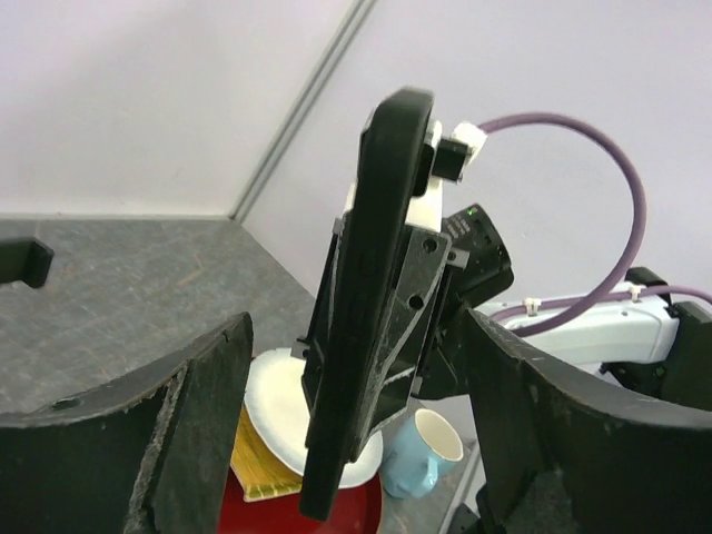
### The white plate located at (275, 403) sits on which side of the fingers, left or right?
Left

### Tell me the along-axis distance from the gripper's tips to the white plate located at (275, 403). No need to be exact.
5 in

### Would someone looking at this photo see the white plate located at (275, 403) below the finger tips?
Yes

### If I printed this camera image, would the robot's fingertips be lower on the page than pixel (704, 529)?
No

